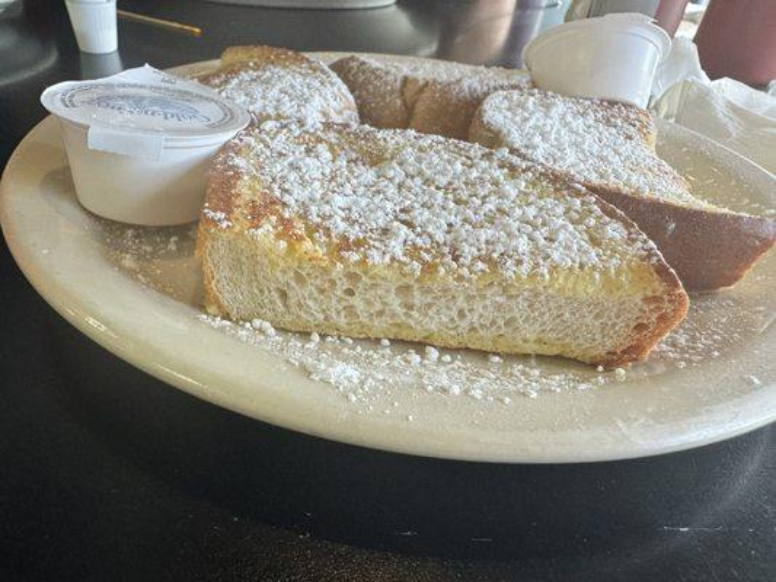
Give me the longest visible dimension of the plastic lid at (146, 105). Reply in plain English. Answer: Measured end to end, the plastic lid at (146, 105) is approximately 0.063 m.
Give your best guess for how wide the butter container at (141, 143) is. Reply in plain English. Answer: The breadth of the butter container at (141, 143) is about 0.054 m.
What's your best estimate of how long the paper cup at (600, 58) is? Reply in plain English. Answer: The object referred to as the paper cup at (600, 58) is roughly 0.056 m long.
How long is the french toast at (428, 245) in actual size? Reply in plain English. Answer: The length of the french toast at (428, 245) is about 0.137 m.
